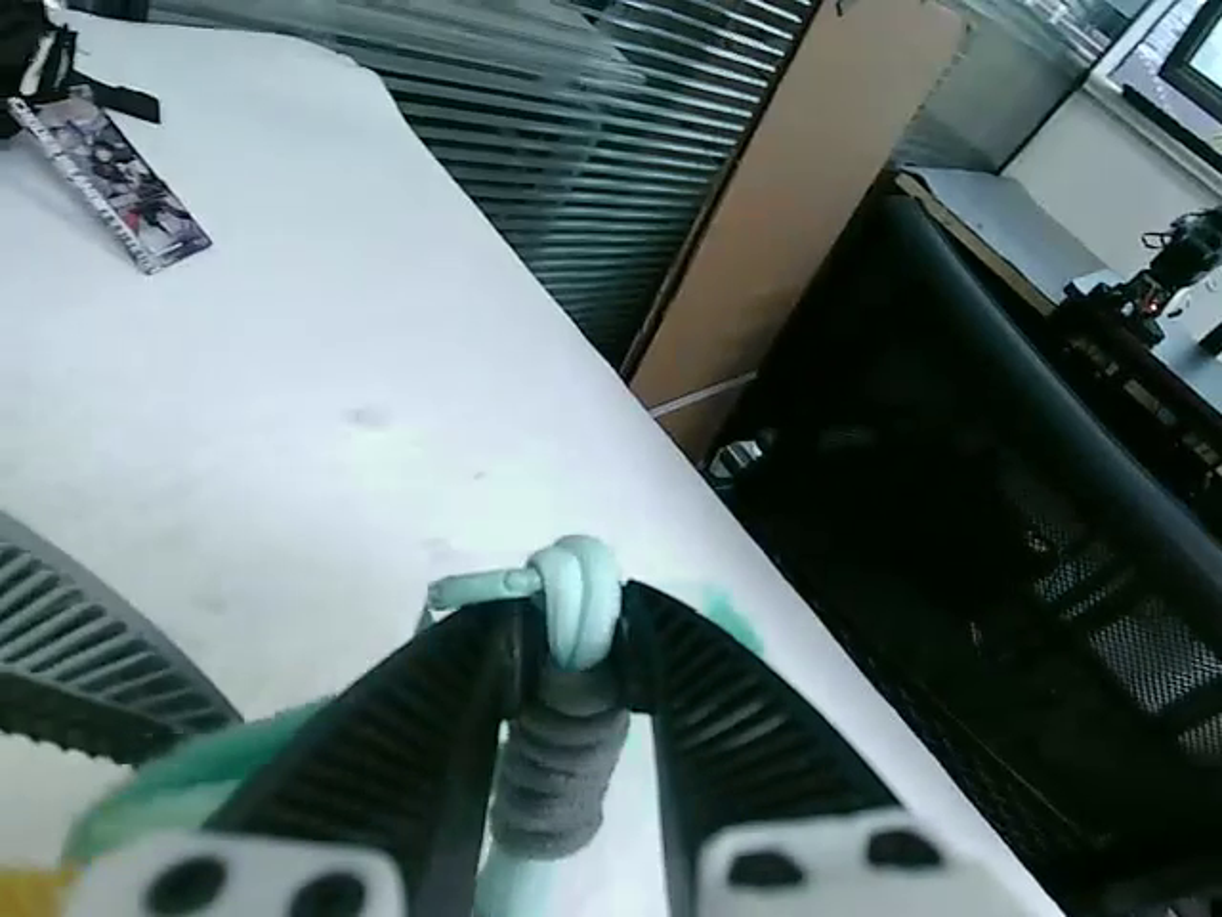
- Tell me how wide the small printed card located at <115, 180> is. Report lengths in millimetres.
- 40 mm
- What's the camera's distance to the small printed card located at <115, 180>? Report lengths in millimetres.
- 477 mm
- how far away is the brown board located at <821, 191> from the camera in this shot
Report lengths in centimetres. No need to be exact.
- 121 cm
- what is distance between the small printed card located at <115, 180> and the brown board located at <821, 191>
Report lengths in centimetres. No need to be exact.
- 94 cm
